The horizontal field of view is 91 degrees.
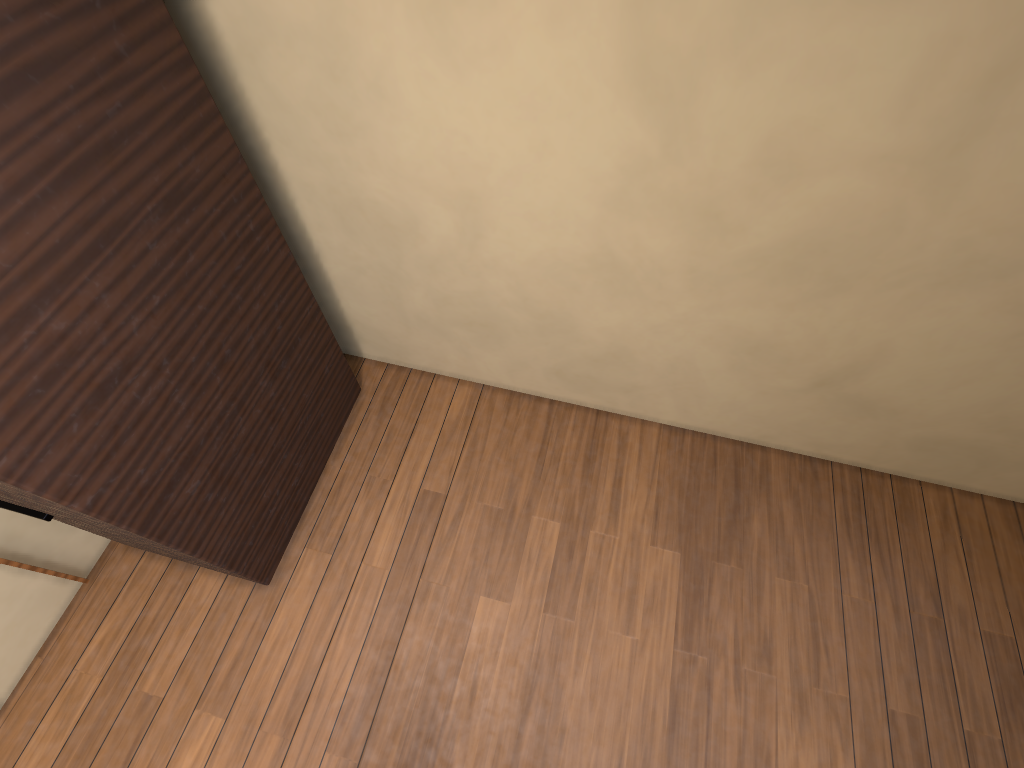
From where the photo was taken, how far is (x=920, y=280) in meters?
1.415

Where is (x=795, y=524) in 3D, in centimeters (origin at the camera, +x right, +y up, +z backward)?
(124.2, -61.5, -218.9)

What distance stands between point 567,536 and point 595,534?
12.2cm

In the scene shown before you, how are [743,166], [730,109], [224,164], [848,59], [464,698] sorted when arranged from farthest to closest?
[464,698] > [224,164] > [743,166] > [730,109] > [848,59]

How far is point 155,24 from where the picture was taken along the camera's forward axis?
1080 mm

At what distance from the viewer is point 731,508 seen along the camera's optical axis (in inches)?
87.60

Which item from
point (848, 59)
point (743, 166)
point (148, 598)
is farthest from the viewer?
point (148, 598)

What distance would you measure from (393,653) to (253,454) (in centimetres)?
92.9

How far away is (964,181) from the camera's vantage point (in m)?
1.166

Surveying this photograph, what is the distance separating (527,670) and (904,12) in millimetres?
2143

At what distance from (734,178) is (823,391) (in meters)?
1.053

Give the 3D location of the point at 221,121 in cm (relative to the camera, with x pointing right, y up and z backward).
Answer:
(-76.1, 68.7, -130.9)

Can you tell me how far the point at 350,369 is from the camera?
2.357 meters

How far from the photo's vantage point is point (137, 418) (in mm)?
1251

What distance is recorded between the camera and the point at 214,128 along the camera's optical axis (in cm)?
129.2

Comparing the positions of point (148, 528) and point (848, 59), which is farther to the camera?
point (148, 528)

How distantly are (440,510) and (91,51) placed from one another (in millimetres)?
1806

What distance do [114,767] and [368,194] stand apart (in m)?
2.176

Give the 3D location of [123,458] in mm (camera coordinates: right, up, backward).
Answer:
(-961, -184, -1236)

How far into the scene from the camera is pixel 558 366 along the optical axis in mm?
2245

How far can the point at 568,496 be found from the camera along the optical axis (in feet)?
7.388

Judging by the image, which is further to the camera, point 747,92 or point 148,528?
point 148,528

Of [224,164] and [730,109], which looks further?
[224,164]
